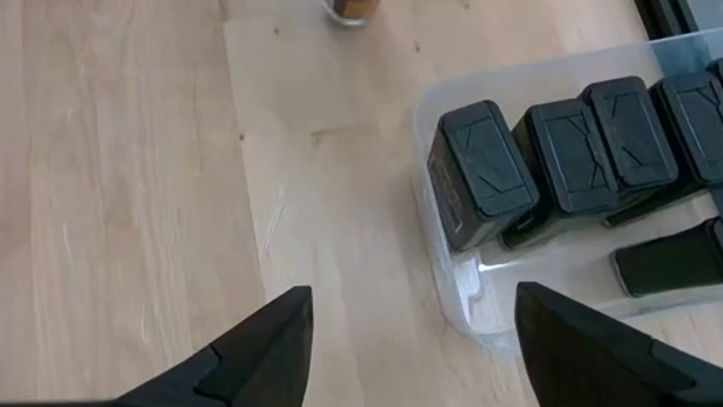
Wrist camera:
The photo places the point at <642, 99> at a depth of 229 mm.
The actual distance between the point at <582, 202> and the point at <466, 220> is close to 54 mm.
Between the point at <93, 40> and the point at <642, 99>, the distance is 353 mm.
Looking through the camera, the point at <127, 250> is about 292 mm away.
